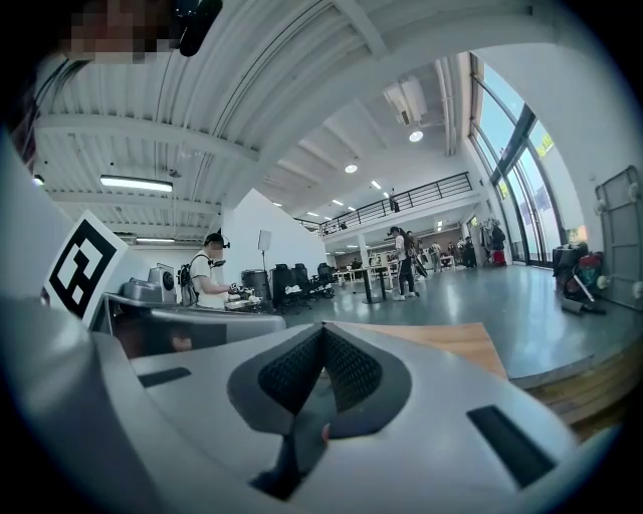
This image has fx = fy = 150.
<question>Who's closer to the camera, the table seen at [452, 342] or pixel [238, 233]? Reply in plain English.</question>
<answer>The table seen at [452, 342] is nearer.</answer>
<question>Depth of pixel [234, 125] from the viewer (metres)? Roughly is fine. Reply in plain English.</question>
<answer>Close to 1.4 meters.</answer>
